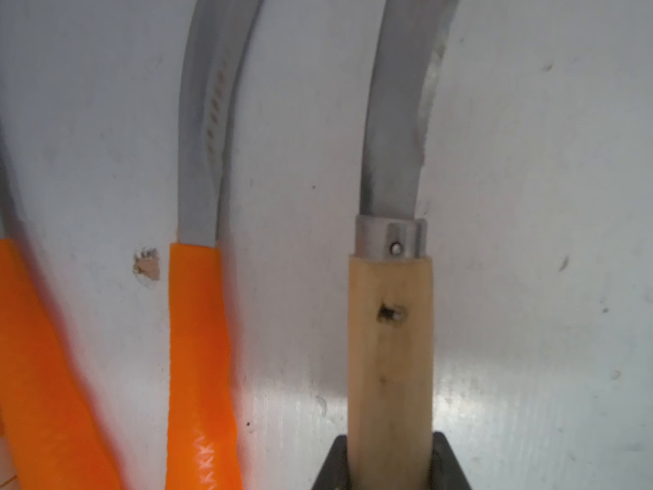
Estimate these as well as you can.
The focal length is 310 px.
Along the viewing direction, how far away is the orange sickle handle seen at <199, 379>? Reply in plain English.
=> The camera is 4 in from the orange sickle handle seen at <199, 379>.
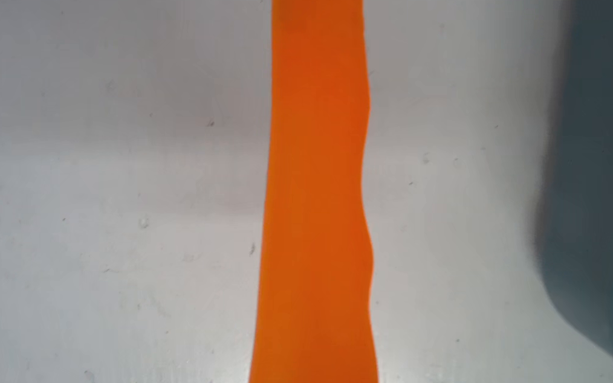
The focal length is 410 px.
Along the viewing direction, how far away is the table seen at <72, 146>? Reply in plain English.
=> The camera is 7 in from the table seen at <72, 146>.
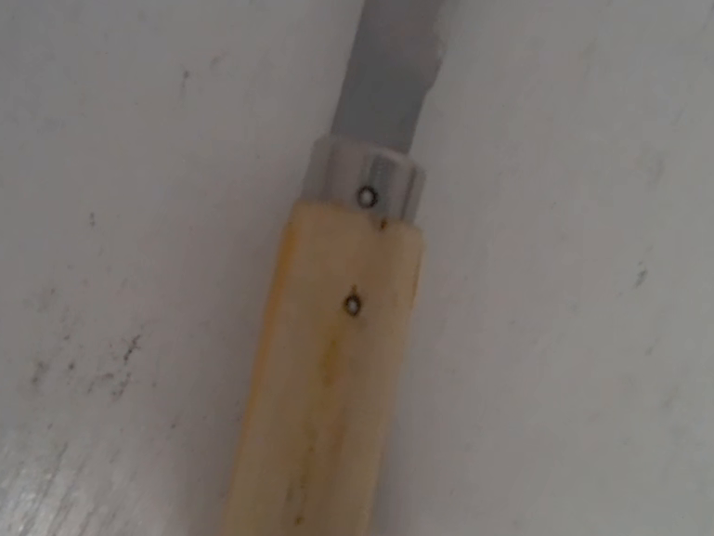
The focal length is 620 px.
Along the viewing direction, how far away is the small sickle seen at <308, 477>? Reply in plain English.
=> The camera is 3 in from the small sickle seen at <308, 477>.
